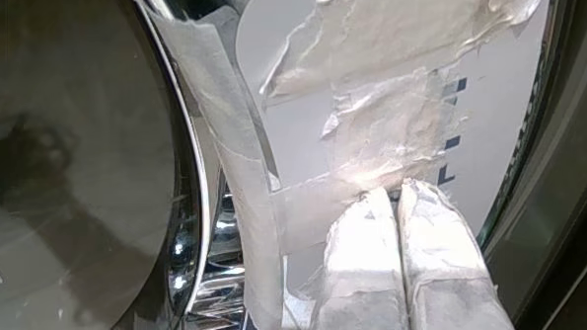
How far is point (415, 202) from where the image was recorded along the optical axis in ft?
0.40

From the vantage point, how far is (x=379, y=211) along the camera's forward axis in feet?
0.40

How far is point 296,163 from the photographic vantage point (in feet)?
0.40

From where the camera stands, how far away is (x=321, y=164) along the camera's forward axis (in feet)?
0.40

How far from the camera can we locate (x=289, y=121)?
11.4 cm

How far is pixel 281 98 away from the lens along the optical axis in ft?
0.36
